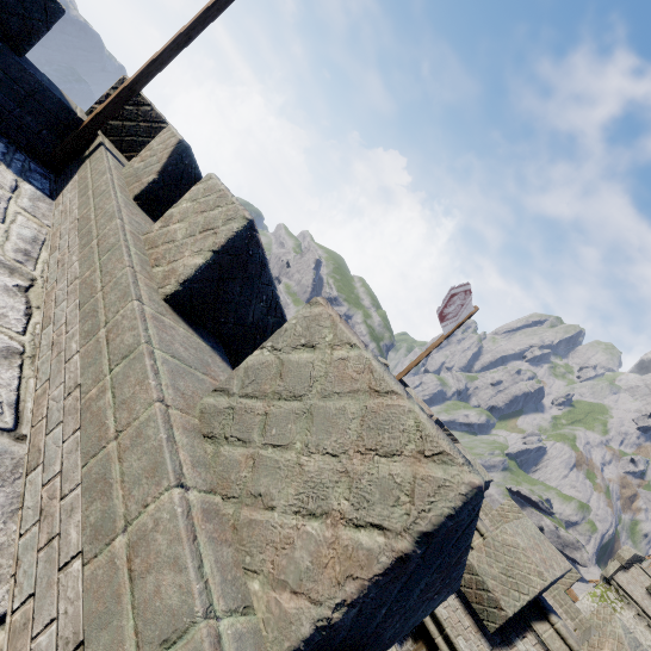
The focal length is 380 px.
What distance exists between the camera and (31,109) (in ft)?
19.9

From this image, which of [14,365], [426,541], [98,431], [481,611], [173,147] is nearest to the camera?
[426,541]

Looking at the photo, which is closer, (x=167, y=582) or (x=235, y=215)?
(x=167, y=582)

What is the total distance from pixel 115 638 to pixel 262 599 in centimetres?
53

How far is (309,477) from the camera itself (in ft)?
5.31

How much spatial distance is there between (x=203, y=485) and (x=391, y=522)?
91 cm

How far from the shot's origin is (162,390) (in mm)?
2121

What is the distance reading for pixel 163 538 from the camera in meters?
1.50

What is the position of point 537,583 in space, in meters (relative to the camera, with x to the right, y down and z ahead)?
(4.55, 5.55, 7.86)

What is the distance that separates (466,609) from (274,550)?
9824 millimetres

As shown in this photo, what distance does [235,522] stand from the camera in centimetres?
170

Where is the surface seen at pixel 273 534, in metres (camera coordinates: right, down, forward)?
(-0.21, 0.87, 1.57)

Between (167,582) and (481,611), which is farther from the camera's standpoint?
(481,611)

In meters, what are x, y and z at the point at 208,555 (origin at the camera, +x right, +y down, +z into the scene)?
(-0.45, 0.89, 1.48)

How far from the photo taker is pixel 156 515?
5.19 feet

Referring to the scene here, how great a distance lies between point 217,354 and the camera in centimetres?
323

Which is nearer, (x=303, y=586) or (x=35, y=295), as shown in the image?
(x=303, y=586)

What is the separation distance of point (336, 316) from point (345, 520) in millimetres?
1001

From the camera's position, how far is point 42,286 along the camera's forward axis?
3.93 m

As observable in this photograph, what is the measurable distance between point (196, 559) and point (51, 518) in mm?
1046

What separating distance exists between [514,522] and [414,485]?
9.68 m

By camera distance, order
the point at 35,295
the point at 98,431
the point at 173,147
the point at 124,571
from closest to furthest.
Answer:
the point at 124,571 → the point at 98,431 → the point at 35,295 → the point at 173,147

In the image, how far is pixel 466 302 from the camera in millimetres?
12774
